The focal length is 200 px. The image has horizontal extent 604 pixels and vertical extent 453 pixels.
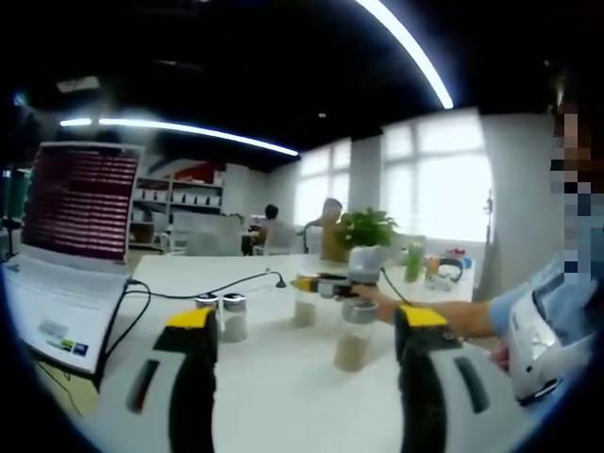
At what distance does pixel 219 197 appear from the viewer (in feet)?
15.619

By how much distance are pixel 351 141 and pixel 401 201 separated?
1518 mm

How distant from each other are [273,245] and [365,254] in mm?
2453

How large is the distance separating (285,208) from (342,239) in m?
3.806

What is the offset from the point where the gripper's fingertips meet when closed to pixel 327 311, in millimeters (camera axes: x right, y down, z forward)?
(60, 192, 379)

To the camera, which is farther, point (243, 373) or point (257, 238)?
point (257, 238)

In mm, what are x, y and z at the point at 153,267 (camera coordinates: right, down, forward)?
(-666, 189, 646)

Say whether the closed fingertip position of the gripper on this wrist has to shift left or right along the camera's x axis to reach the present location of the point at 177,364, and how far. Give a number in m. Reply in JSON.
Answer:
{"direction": "left", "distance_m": 0.049}

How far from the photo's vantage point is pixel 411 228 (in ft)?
7.922

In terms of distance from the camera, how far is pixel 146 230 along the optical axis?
3.627m

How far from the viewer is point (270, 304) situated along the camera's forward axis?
52.8cm

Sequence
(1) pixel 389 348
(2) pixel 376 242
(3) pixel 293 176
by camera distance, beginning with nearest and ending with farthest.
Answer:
(1) pixel 389 348, (2) pixel 376 242, (3) pixel 293 176

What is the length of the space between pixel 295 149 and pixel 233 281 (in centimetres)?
425.3

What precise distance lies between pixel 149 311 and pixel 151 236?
188.84 inches

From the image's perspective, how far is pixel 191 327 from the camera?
0.080 metres

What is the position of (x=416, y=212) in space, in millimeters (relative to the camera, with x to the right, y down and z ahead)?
(1483, -151, 2378)

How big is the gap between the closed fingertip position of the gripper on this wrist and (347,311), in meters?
0.177

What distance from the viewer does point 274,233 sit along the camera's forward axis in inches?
107.84

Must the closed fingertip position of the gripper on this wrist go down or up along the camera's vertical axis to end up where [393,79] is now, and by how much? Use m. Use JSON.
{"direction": "up", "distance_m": 1.930}

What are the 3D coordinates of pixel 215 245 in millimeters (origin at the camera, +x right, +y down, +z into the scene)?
(-768, 184, 1522)

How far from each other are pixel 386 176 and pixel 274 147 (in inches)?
94.99

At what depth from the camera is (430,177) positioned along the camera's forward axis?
7.315ft

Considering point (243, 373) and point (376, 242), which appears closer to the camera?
point (243, 373)

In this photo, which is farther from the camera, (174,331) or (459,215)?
(459,215)

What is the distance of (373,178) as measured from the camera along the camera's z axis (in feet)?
9.719

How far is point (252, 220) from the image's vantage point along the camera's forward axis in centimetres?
352.2

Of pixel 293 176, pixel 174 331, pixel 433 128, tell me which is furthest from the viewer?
pixel 293 176
